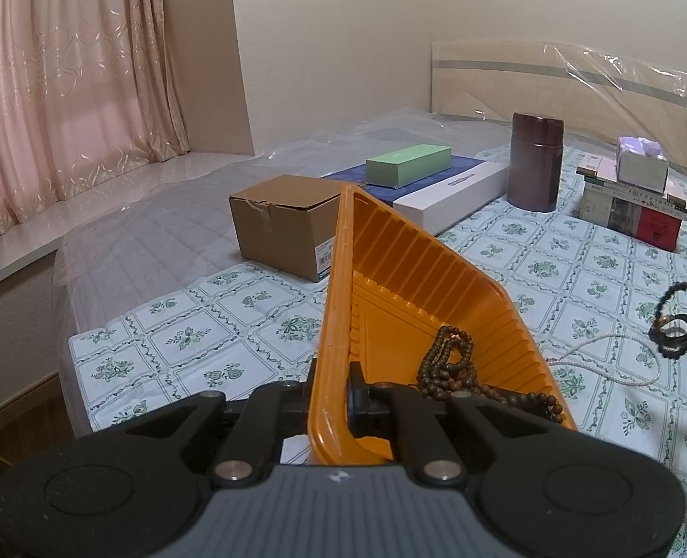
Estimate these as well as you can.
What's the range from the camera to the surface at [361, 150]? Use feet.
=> 3.6
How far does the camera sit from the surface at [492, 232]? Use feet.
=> 1.8
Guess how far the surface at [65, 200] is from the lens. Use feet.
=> 4.1
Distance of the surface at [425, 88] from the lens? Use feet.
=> 5.9
